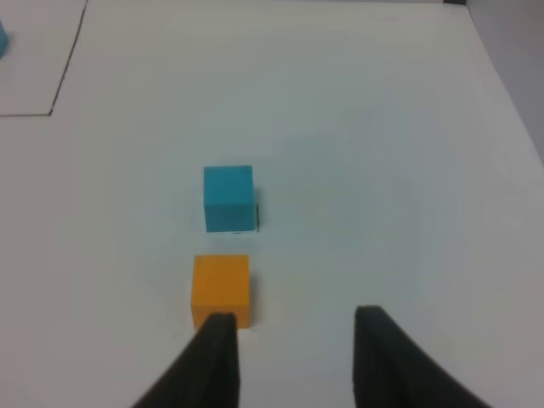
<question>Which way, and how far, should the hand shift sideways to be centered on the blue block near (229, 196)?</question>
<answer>3.6 centimetres to the left</answer>
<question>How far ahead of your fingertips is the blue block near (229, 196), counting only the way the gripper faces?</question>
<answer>~27.7 centimetres</answer>
